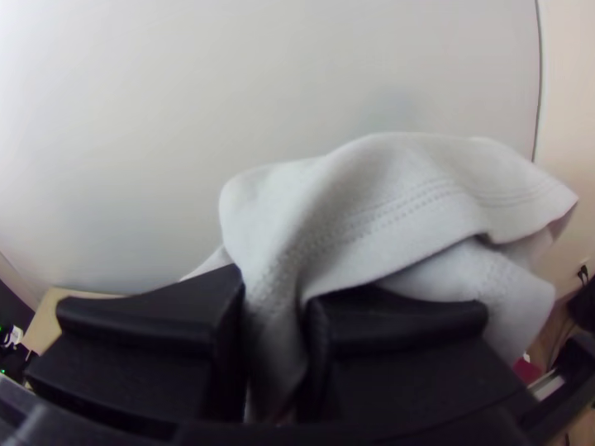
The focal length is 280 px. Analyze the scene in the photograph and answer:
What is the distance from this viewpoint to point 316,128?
39.2 centimetres

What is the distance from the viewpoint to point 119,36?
28.2cm

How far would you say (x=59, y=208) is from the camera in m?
0.52

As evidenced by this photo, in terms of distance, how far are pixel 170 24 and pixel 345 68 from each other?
0.25 m

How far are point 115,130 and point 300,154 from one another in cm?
31.6

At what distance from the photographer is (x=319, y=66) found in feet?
1.08

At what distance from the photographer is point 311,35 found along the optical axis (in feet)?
0.99

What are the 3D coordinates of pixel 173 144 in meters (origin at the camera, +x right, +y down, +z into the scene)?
(-0.198, -0.123, 0.409)

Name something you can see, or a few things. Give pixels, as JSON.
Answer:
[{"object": "t-shirt", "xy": [390, 206]}]

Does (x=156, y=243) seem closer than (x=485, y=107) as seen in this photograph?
No

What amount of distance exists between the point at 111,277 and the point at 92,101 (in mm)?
531

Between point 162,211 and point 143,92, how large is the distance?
0.24 m

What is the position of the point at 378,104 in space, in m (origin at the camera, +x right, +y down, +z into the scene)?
(0.118, -0.163, 0.363)

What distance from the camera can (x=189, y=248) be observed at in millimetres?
571

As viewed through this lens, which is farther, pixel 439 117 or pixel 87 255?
pixel 87 255

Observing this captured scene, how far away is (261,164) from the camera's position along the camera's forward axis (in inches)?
17.09

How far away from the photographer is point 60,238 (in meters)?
0.59

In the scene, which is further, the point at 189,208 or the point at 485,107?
the point at 189,208
